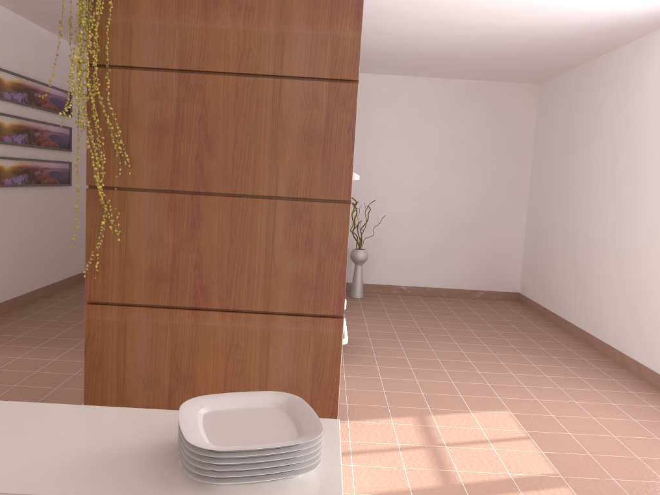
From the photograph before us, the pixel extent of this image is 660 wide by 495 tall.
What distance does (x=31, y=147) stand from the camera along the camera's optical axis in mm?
5170

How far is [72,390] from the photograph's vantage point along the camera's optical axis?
10.8 feet

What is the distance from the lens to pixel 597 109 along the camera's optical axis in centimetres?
507

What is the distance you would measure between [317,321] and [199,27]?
1.06 meters

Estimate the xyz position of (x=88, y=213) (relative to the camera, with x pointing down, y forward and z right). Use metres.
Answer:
(-0.12, 1.96, -0.82)

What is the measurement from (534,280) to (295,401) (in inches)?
227

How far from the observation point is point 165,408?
2.04m

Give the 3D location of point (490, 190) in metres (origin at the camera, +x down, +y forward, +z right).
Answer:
(-0.66, 6.66, 1.86)

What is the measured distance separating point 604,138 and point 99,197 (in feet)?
14.3

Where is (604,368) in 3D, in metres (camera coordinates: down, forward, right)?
(0.90, 4.32, 2.06)

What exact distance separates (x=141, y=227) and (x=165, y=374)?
524 millimetres

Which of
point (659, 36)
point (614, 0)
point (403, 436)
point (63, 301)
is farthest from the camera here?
point (63, 301)

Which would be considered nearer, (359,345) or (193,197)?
(193,197)

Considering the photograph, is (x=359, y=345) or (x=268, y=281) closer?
(x=268, y=281)

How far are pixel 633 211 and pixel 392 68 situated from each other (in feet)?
9.55

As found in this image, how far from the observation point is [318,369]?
79.7 inches

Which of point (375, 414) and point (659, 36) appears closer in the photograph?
point (375, 414)

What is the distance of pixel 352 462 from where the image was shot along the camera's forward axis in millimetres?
2630

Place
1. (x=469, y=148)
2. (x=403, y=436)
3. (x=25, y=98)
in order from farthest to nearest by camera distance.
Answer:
(x=469, y=148)
(x=25, y=98)
(x=403, y=436)

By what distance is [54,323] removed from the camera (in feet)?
15.2

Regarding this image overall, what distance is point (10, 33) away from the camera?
4735mm

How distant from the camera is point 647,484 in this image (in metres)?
2.58

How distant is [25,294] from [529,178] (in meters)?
5.38
